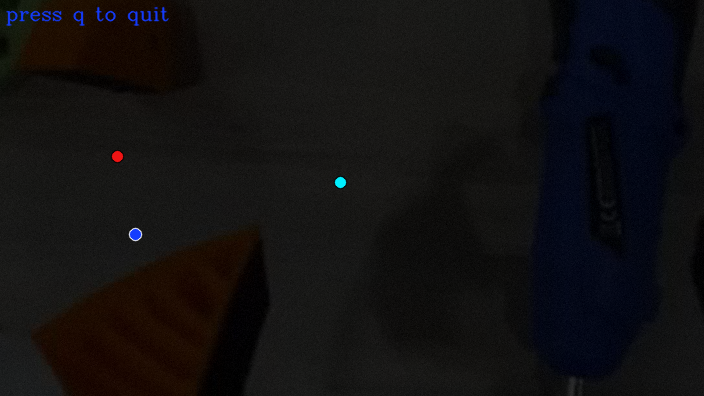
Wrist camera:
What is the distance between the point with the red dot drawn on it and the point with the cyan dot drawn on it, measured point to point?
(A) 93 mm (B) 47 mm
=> A
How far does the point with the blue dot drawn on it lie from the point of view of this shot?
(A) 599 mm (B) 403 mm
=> B
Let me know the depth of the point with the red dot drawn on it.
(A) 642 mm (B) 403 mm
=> B
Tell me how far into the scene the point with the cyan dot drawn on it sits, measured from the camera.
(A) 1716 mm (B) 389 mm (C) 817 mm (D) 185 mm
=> B
